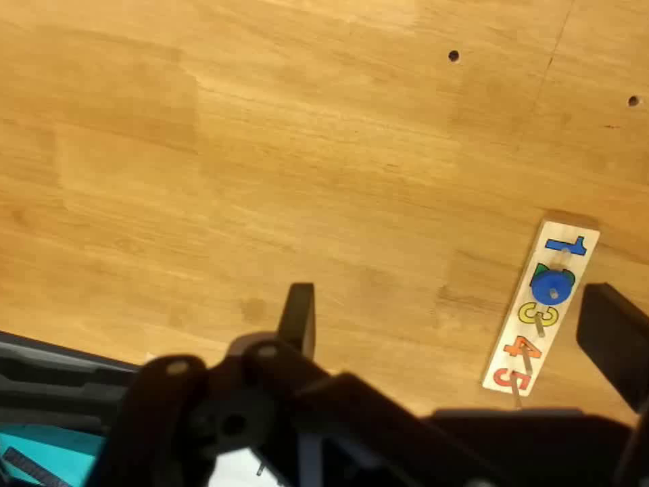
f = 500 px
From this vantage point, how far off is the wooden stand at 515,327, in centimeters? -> The depth is 52.2 cm.
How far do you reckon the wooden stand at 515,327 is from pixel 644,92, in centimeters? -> That's roughly 25.8 cm.
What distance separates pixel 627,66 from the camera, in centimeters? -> It's about 39.7 cm away.
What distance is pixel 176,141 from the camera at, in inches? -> Looks like 20.3 in.
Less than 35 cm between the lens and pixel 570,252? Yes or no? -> No
